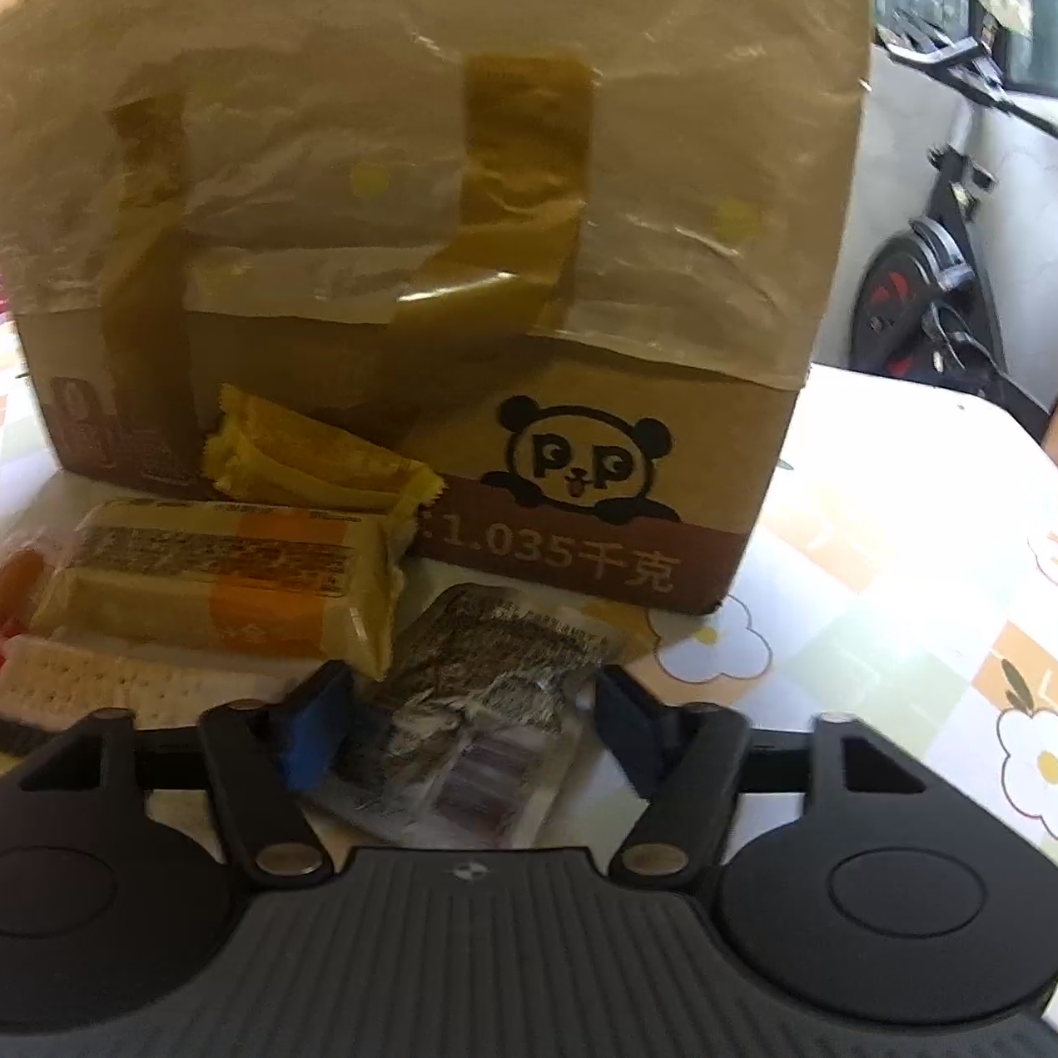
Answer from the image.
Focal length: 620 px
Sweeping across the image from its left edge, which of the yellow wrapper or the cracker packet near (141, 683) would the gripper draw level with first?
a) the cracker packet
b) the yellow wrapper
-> a
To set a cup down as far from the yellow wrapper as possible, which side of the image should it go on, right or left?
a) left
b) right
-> b
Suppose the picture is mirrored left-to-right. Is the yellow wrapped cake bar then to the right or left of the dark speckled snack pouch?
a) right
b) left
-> a
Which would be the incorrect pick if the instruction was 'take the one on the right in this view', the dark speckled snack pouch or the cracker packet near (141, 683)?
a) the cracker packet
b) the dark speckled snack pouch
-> a
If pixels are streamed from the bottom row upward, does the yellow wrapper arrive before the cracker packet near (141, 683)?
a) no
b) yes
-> a
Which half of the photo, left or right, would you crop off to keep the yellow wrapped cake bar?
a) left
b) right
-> b
